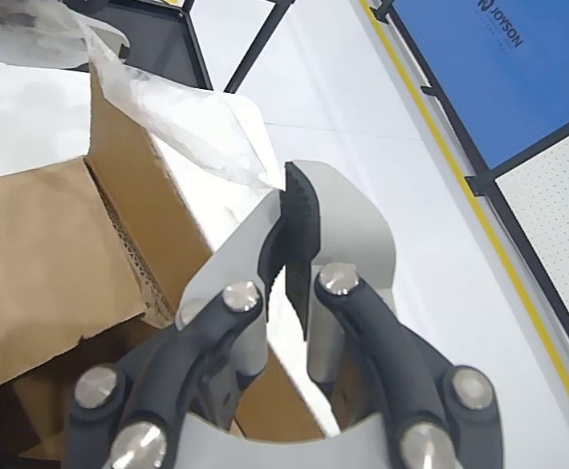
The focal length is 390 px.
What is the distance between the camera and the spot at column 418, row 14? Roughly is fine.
about 92 in

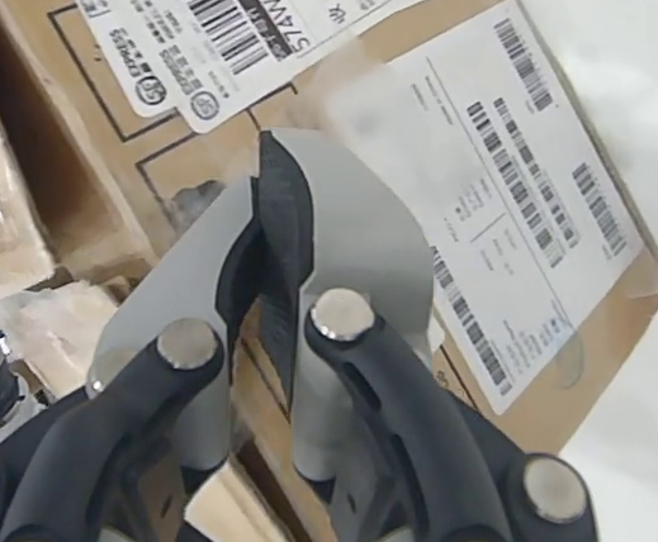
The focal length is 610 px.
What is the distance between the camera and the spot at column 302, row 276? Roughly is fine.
about 4 in

